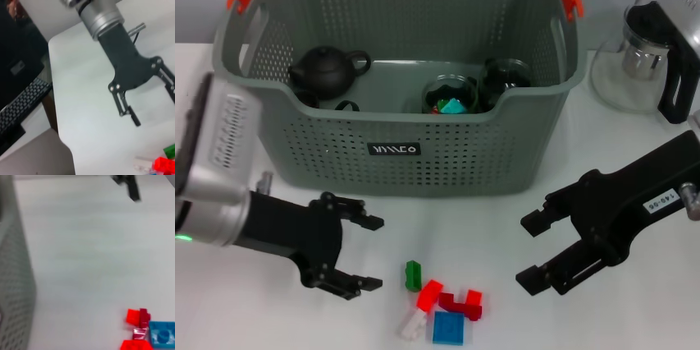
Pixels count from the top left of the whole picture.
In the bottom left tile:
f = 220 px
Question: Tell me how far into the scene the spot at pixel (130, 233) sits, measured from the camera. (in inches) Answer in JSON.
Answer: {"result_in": 19.5}

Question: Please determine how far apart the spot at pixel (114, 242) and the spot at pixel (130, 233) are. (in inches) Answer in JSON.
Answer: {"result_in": 2.0}

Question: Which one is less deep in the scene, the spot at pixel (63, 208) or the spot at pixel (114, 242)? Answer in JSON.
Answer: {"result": "spot at pixel (114, 242)"}

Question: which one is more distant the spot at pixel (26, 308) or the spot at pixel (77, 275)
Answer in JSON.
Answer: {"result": "spot at pixel (77, 275)"}

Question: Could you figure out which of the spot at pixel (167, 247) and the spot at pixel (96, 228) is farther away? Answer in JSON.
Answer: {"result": "spot at pixel (96, 228)"}

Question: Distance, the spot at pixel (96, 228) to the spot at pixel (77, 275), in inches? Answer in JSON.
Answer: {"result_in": 6.8}

